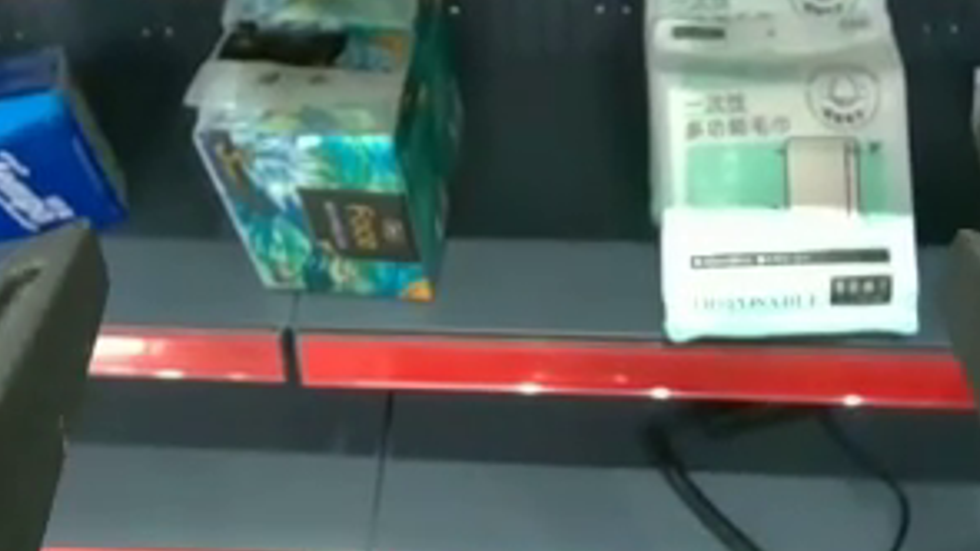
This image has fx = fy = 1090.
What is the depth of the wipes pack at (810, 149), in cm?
74.4
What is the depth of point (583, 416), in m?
1.122
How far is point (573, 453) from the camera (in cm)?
110.3
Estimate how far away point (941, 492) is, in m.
1.076
